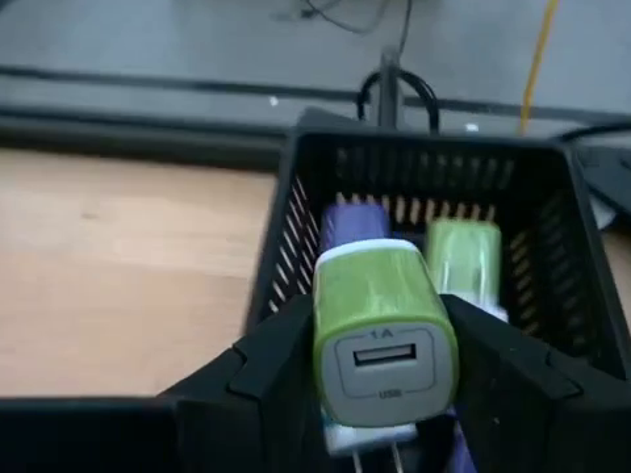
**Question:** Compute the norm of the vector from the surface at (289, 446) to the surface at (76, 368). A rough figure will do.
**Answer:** About 14 cm.

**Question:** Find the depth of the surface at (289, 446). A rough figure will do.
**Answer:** About 8 cm.

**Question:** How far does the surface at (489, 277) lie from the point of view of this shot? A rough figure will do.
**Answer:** About 16 cm.

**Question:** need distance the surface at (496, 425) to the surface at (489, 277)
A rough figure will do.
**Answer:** About 9 cm.

